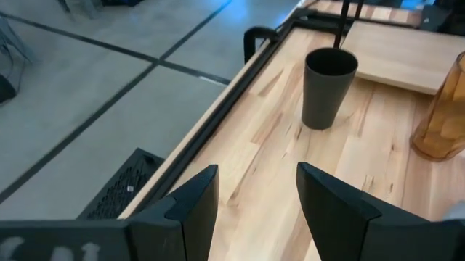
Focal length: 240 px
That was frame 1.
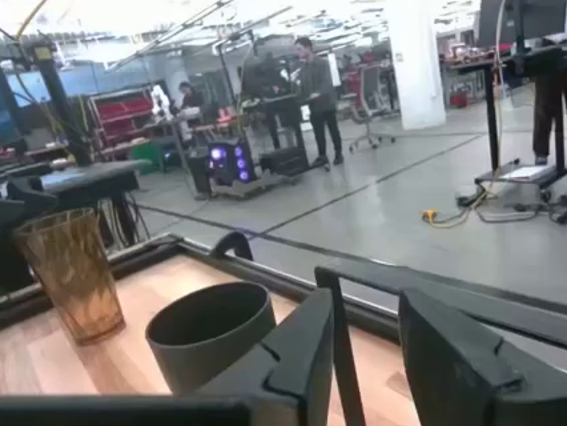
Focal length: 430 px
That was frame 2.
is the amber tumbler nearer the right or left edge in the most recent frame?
left
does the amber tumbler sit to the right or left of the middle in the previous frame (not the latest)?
right
